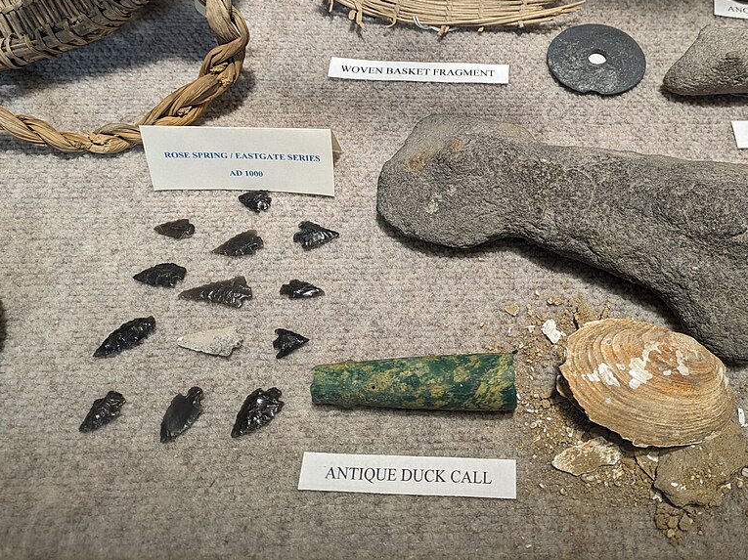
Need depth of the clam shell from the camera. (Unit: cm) 35.1 cm, roughly.
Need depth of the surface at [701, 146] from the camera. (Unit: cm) 43.8 cm, roughly.
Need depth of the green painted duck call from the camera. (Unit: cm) 36.0 cm, roughly.
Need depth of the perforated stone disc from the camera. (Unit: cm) 46.4 cm, roughly.
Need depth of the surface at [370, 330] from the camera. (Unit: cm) 38.6 cm, roughly.
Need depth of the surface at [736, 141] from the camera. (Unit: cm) 43.8 cm, roughly.
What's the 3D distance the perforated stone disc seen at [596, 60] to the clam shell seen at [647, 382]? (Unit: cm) They're about 16.9 cm apart.
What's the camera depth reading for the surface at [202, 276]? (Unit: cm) It's about 39.9 cm away.
